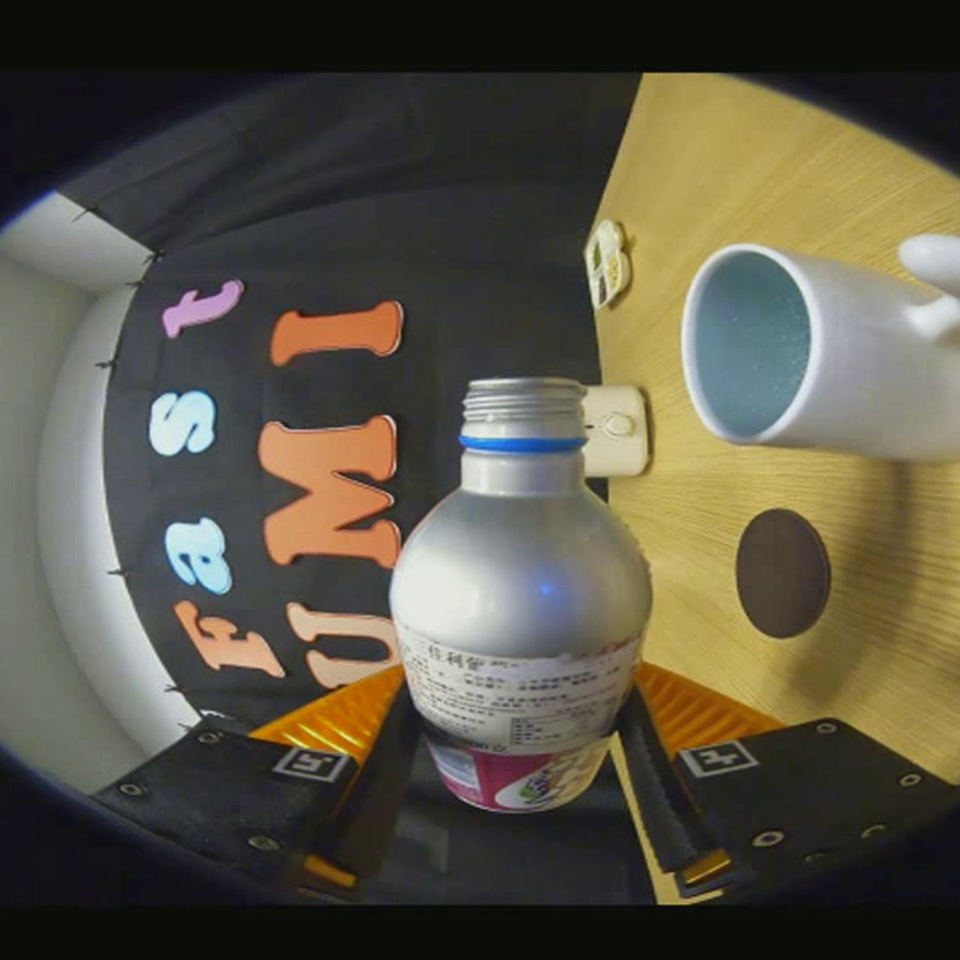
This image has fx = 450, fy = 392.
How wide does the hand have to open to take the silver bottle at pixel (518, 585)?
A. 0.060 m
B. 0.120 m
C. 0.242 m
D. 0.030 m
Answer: A. 0.060 m
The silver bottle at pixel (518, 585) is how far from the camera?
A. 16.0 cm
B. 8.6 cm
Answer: B. 8.6 cm
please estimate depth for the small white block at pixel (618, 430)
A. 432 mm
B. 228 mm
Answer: A. 432 mm
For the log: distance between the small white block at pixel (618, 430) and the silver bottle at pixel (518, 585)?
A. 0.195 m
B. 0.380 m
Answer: B. 0.380 m
